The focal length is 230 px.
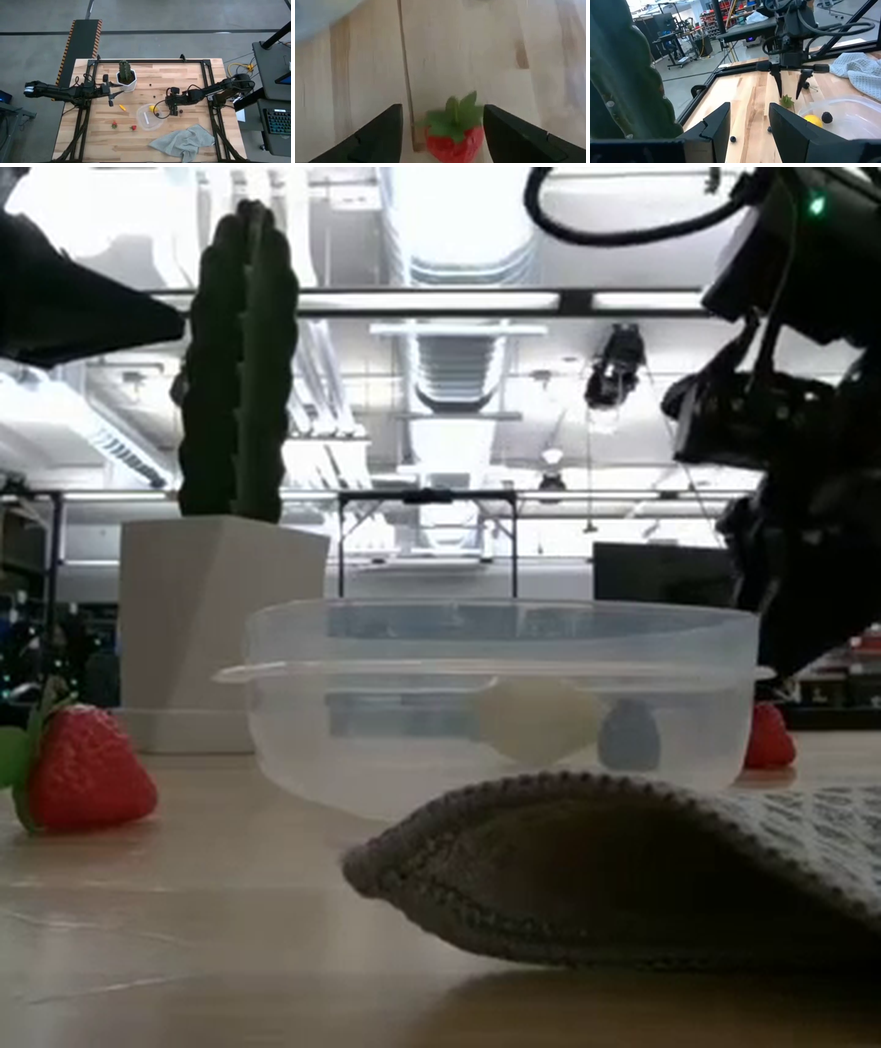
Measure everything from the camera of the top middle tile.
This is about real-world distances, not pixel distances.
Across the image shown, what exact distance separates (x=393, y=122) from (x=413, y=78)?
0.218 ft

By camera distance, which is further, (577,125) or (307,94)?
(577,125)

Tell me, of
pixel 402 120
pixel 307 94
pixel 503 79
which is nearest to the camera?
pixel 402 120

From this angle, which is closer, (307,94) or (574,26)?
(307,94)

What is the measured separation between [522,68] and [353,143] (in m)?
0.13

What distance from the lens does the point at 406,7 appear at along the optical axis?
0.508 feet

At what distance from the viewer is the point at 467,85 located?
0.514 feet

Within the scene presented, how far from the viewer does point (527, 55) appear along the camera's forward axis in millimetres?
170

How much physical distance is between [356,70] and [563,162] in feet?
0.39

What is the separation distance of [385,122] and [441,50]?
85 mm

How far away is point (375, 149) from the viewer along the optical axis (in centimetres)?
6.3

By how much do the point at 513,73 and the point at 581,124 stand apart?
61mm

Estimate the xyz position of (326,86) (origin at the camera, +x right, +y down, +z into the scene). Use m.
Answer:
(-0.069, 0.003, 0.136)

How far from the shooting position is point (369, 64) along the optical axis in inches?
5.64

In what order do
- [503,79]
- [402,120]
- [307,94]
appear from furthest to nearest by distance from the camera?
[503,79] → [307,94] → [402,120]

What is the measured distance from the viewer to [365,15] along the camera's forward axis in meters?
0.15

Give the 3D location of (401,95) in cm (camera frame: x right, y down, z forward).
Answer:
(-2.5, 0.9, 14.5)

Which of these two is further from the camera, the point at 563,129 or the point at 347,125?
the point at 563,129

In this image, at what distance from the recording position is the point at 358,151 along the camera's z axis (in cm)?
6.2

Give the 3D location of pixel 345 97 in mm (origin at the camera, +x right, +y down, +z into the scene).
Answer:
(-57, 10, 137)

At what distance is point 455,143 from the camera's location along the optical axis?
0.13m

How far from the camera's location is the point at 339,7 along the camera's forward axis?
0.11 meters

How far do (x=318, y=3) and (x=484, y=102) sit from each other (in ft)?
0.37
